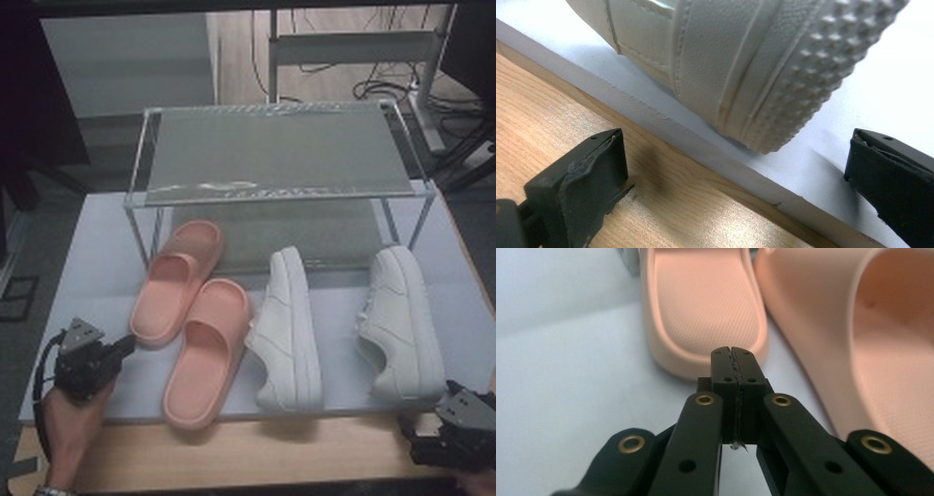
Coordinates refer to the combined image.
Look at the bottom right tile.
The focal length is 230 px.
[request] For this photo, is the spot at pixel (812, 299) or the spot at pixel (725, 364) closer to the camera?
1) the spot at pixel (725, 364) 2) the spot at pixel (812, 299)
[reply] 1
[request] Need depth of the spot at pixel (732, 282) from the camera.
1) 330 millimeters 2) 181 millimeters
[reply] 2
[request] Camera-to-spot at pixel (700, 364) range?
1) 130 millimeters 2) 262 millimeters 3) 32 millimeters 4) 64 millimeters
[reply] 1
